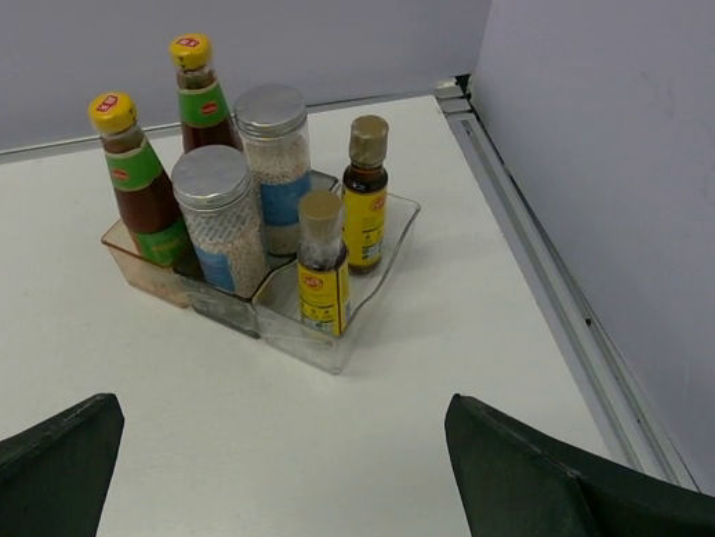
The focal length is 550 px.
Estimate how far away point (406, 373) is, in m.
0.456
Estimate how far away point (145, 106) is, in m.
0.672
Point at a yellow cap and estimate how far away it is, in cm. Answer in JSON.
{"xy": [111, 111], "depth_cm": 37.3}
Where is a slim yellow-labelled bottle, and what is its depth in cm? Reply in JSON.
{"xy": [365, 178], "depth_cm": 42.0}
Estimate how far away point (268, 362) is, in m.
0.473
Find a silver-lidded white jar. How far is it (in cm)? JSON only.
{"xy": [211, 180], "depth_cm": 38.4}
